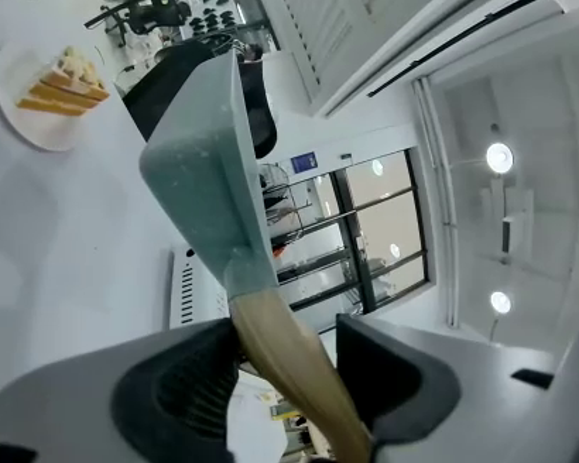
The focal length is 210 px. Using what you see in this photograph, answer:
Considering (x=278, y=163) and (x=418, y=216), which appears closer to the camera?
(x=278, y=163)

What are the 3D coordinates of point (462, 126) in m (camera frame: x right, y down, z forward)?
(3.508, -2.062, 3.321)

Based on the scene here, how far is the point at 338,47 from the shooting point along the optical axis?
225.7 centimetres

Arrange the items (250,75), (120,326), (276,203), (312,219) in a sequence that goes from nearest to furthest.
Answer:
(120,326)
(250,75)
(276,203)
(312,219)

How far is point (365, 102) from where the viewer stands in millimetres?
3533

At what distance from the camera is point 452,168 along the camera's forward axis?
153.27 inches

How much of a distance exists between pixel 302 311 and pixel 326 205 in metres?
2.360

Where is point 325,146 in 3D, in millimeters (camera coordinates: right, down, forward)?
(651, -1527, 3608)

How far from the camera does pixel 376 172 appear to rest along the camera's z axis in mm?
4240

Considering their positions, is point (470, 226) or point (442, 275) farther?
point (442, 275)

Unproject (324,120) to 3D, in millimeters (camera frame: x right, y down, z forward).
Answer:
(627, -1976, 3491)

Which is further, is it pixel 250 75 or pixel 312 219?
pixel 312 219

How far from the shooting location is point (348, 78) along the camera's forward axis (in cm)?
204.3

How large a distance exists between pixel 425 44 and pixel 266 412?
2510 mm

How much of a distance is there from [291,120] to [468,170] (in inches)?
147.06

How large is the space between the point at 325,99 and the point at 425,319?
589.1 cm

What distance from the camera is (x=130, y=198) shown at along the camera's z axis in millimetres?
303

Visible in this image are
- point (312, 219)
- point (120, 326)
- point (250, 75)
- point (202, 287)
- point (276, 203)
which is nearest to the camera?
point (120, 326)

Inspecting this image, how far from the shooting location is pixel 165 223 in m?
0.410

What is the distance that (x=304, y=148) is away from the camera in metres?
3.544

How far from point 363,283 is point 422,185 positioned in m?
2.578

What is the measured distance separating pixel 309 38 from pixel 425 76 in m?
2.392

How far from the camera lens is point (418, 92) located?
339.9cm
